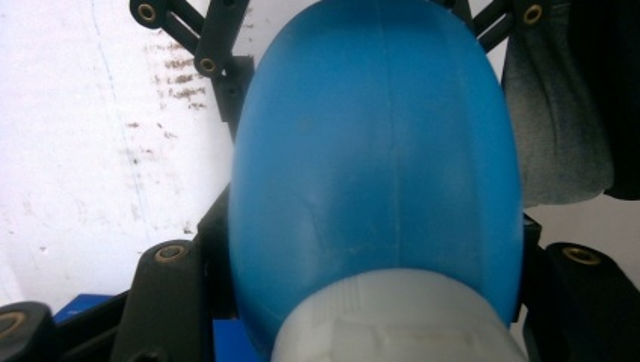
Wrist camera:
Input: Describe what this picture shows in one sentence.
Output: A close-up of a blue plastic bottle with a whitish cap held between black gripper fingers, with a marked white surface and some grey fabric behind it.
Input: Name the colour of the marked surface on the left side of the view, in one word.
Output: White
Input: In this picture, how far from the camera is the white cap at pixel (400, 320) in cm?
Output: 5.3
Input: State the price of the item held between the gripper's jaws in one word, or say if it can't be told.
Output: Unknown
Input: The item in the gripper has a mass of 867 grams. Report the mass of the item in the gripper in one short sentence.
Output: Its mass is 867 grams.
